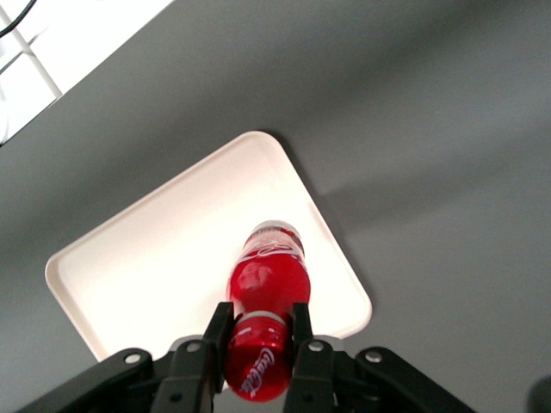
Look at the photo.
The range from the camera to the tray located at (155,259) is 0.408m.
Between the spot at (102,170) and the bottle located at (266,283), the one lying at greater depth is the spot at (102,170).
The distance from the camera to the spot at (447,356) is 0.378m.
